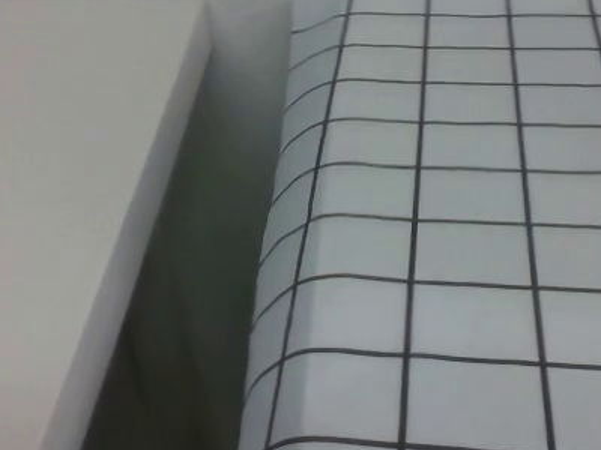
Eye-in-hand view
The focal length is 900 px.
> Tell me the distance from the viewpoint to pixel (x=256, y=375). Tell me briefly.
Approximately 0.325 m.
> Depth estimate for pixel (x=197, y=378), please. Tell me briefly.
0.742 m from the camera.
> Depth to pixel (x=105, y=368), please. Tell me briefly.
It's 0.353 m away.
